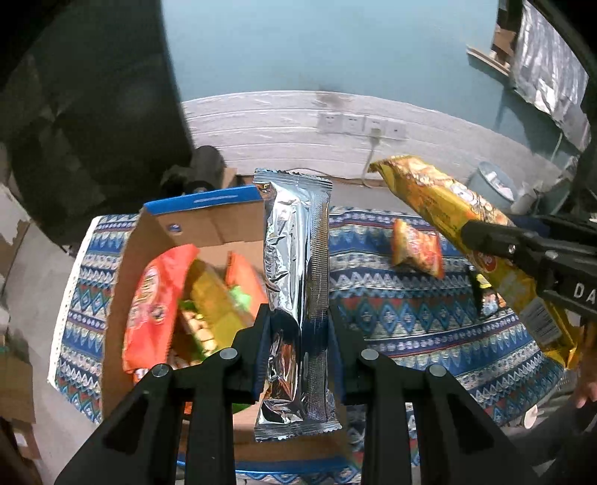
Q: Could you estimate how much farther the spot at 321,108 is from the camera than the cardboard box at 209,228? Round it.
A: about 36 centimeters
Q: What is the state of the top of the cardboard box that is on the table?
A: Open
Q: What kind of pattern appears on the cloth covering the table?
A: Geometric bands with triangles and diamonds
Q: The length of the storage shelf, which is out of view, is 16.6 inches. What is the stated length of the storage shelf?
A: The stated length of the storage shelf is 16.6 inches.
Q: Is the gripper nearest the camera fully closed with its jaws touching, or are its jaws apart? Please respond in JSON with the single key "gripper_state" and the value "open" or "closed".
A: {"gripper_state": "open"}
